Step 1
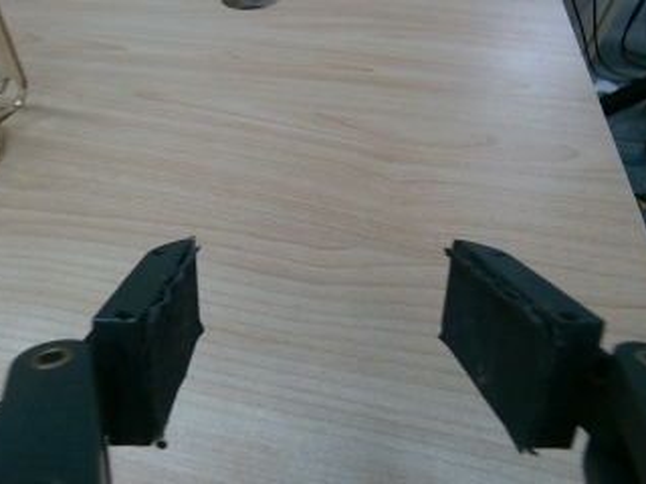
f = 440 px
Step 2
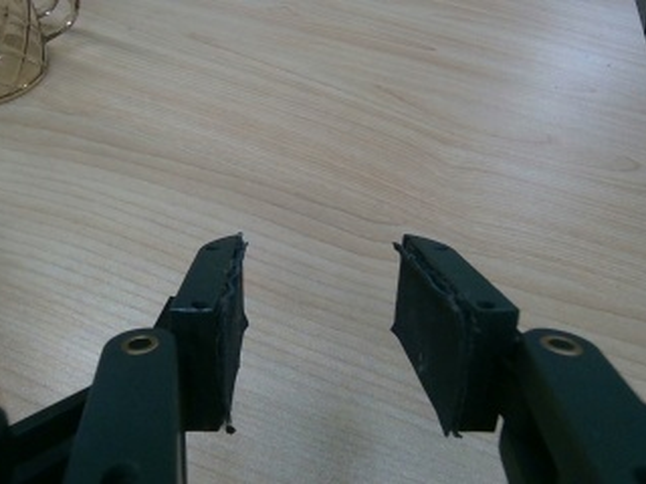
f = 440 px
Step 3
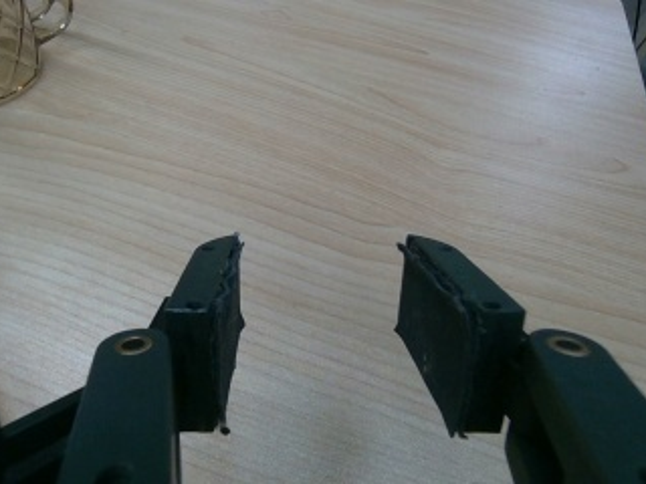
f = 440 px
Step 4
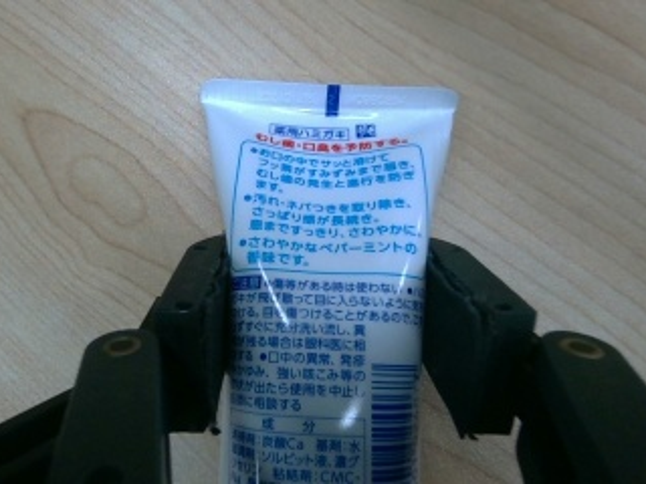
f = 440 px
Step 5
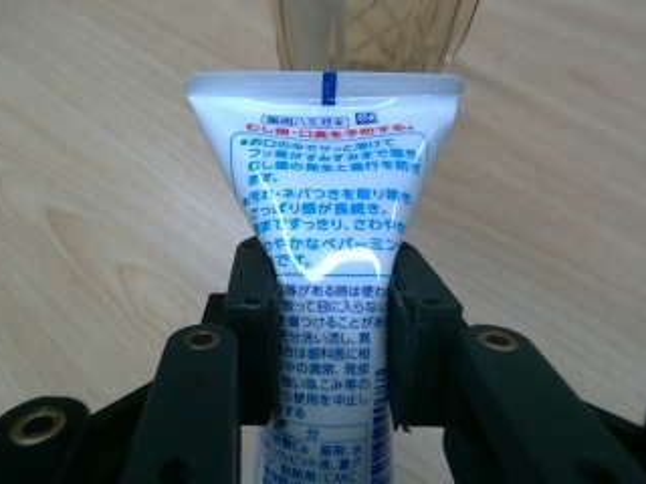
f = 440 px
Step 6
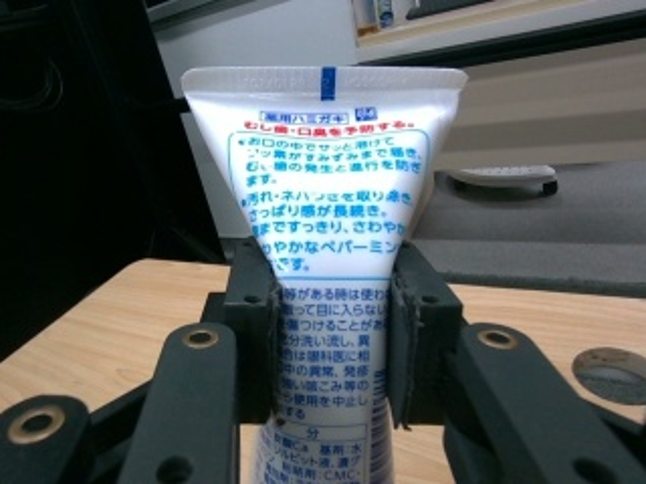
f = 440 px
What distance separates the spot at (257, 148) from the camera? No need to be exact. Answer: 0.09 m
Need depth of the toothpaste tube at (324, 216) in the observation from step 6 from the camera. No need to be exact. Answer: 0.09 m
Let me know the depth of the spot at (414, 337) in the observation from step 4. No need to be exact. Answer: 0.08 m
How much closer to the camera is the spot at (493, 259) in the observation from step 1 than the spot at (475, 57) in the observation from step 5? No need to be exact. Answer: 0.15 m
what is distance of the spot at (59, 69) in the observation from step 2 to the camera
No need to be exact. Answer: 0.22 m
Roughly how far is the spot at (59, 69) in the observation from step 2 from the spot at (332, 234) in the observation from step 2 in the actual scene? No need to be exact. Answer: 0.17 m
